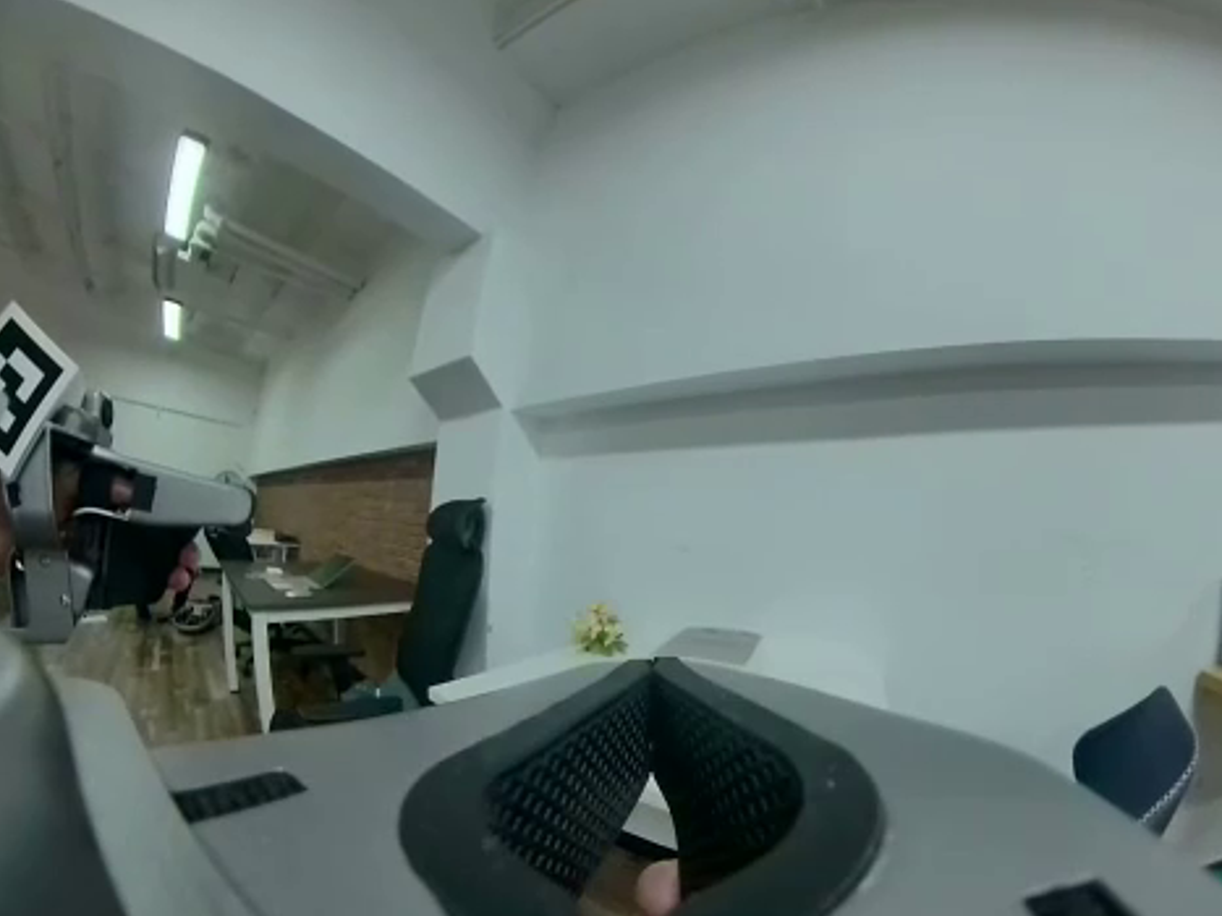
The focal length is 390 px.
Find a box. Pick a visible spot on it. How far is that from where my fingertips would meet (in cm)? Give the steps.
Where the fingertips would meet: at (628, 653), depth ≈ 10.7 cm
Box: at (713, 645), depth ≈ 82.9 cm
Ahead = object depth − fingertip depth = 82.9 − 10.7 = 72.2 cm
Right of the fingertips ≈ 14.1 cm
Down from the fingertips ≈ 34.2 cm
Total distance = √(ahead² + right² + down²) = √(72.2² + 14.1² + 34.2²) = 81.1 cm
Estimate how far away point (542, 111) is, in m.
1.487
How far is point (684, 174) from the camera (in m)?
1.083
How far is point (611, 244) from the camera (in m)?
1.179
